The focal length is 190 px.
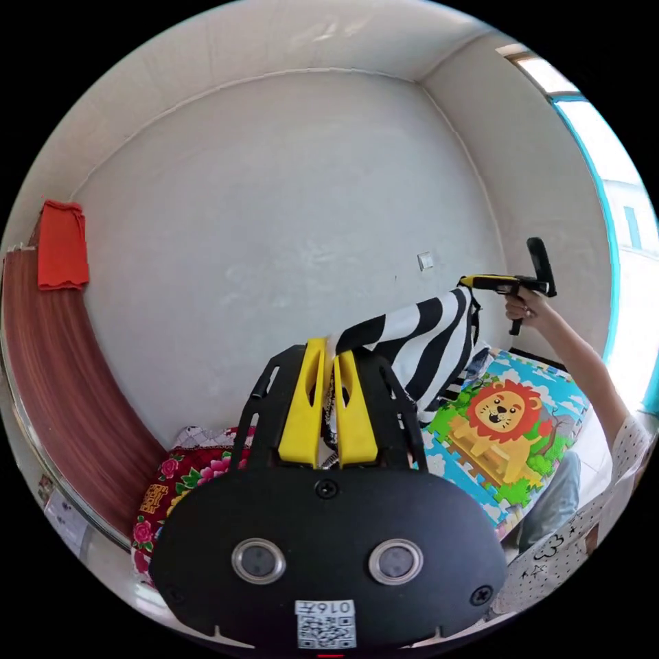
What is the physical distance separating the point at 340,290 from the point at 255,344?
0.607 metres

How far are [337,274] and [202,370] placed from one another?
1009 mm

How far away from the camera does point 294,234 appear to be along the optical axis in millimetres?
1002

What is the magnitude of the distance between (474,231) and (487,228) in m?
0.277

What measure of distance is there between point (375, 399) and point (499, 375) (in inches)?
62.59

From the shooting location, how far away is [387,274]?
122.7cm

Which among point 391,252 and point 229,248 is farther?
point 391,252

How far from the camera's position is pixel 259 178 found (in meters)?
0.852

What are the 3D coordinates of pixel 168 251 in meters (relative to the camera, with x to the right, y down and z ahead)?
(-0.944, -0.488, 0.797)

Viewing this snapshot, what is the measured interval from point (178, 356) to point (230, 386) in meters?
0.380

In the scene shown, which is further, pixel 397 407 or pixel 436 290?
pixel 436 290

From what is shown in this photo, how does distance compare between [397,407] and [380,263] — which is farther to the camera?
[380,263]

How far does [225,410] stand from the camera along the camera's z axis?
1081 millimetres

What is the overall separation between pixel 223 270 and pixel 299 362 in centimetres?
108.5

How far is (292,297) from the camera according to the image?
42.54 inches

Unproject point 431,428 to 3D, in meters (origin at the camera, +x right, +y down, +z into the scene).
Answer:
(0.607, 0.566, 1.017)

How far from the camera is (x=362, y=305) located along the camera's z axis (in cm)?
122.1

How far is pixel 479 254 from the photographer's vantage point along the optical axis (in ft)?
4.738

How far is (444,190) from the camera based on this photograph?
3.958 ft

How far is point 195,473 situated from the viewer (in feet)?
2.315

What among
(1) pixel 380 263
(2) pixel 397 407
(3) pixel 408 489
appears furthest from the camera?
(1) pixel 380 263

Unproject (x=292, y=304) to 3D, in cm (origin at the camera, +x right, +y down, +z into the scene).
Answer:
(-23.6, -18.6, 108.6)

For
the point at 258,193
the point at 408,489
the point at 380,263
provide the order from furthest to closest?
1. the point at 380,263
2. the point at 258,193
3. the point at 408,489
